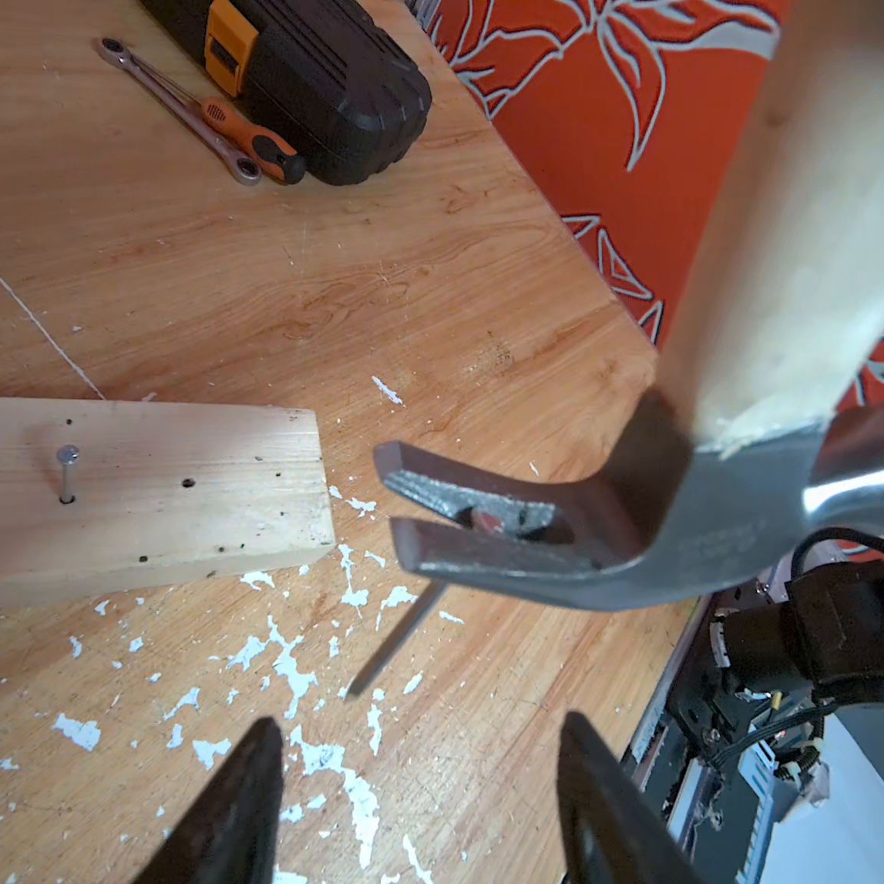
Which is nearer the fingertip pads, the orange-handled screwdriver at [248, 139] or the pale wooden block at [48, 513]? Tell me briefly.
Nearer: the pale wooden block
Suppose you drive the end effector forward by 250 mm. Would you still come up short of the black tool case at [327, 79]? (yes/no)
yes
how do i move the hand so it points straight at the black tool case at [327, 79], left/right and up/down
Tell me briefly.
About 72 mm to the left and 145 mm up.
